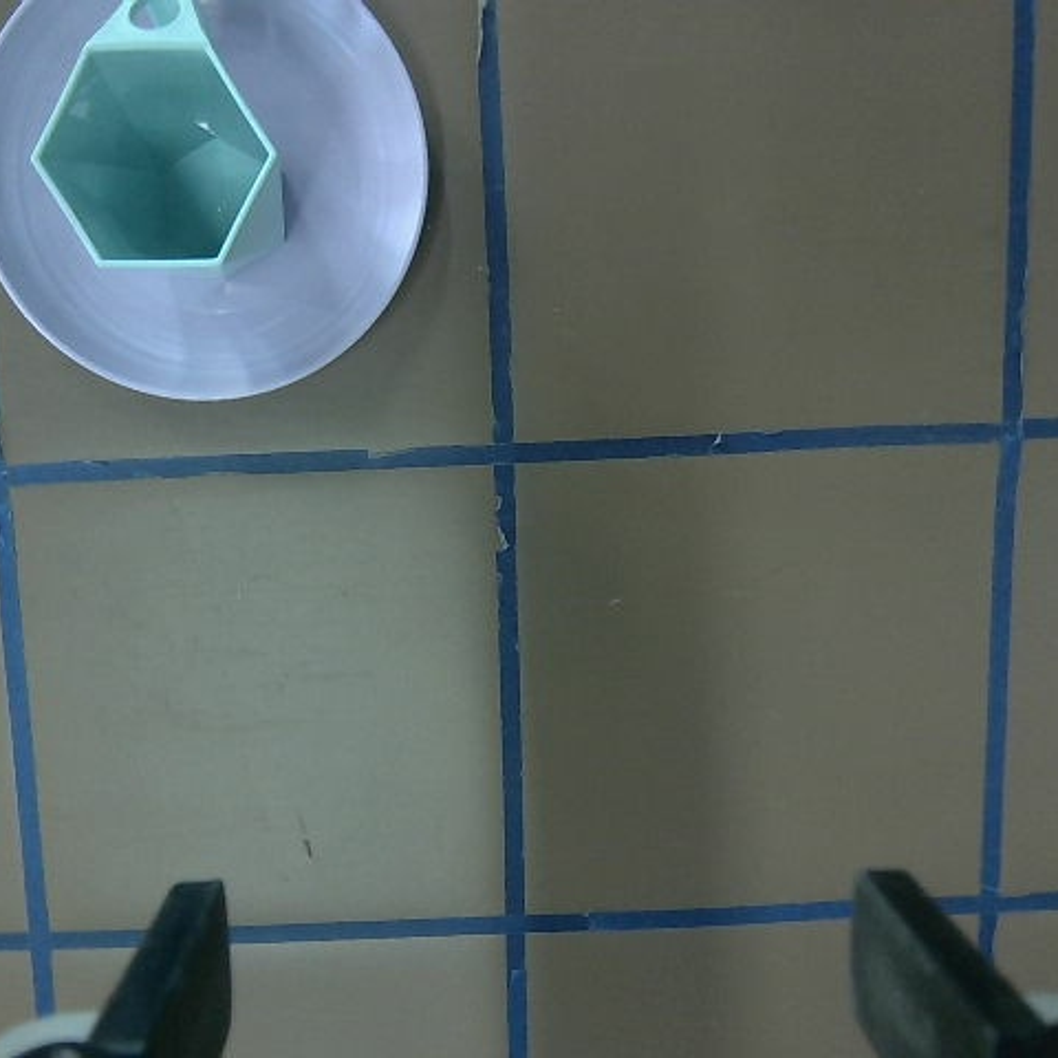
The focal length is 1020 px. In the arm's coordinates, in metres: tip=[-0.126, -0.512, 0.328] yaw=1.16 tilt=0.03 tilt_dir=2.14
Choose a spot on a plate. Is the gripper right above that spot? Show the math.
Plate: pixel (318, 71)
Going straight down, the gripper lands at: (474, 588)
Offset right in the picture ≈ -0.065 m
Offset up in the picture ≈ 0.238 m
Picture right, in the arm's axes = (cos(yaw), sin(yaw)) = (cos(1.16), sin(1.16)) = (0.399, 0.917)
Picture up, in the arm's axes = (-sin(yaw), cos(yaw)) = (-0.917, 0.399)
Move = offset right × picture right + offset up × picture up = -0.065 × (0.399, 0.917) + 0.238 × (-0.917, 0.399) = (-0.244, 0.035) m
Goal = tip + move = (-0.126, -0.512) + (-0.244, 0.035) = (-0.370, -0.477) m
Length of the move = √((-0.244)² + 0.035²) = 0.246 m
Lined up (within 0.02 m)? 0.246 ≥ 0.02, so no
